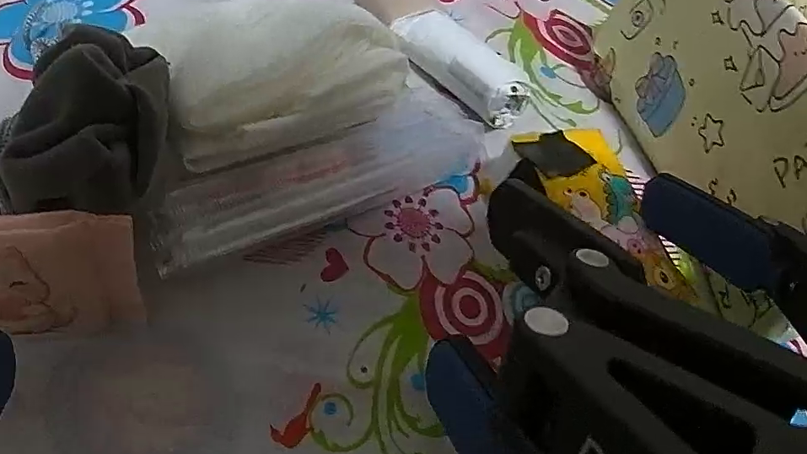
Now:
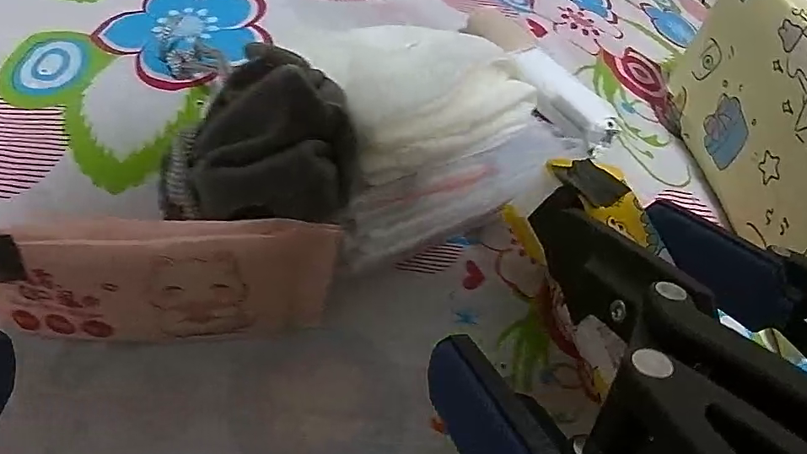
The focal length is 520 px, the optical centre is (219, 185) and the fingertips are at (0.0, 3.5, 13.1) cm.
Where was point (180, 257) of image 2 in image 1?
out of view
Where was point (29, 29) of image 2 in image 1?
out of view
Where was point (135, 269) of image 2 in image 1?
out of view
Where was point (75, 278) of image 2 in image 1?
out of view
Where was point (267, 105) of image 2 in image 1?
[54, 89]
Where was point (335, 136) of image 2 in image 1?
[131, 118]
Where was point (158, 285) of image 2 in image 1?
out of view
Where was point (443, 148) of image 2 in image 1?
[287, 128]
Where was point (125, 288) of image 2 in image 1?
out of view
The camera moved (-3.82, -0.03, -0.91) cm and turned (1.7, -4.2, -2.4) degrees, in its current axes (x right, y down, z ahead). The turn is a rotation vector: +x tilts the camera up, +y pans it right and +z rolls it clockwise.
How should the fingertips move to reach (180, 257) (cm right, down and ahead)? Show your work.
Match in image 1: out of view, so can't triangulate
Estimated depth ≈ 11.4 cm
Right of the camera = (x - centre x) × depth / focal length = (180 - 219) × 11.4 / 520 = -0.9 cm
Down from the camera = (y - centre y) × depth / focal length = (257 - 185) × 11.4 / 520 = 1.6 cm
Offset = (right, down, depth) - fingertips = (-0.9, 1.6, 11.4) - (0.0, 3.5, 13.1) = (-0.9, -1.9, -1.7) cm
Would closing now pinch that exact spot? no
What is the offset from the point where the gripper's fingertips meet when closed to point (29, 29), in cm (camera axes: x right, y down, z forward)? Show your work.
Match in image 1: out of view, so can't triangulate
Estimated depth ≈ 24.6 cm
Right of the camera ≈ -9.8 cm
Down from the camera ≈ -8.0 cm
Offset = (right, down, depth) - fingertips = (-9.8, -8.0, 24.6) - (0.0, 3.5, 13.1) = (-9.8, -11.5, 11.5) cm
Would closing now pinch that exact spot? no
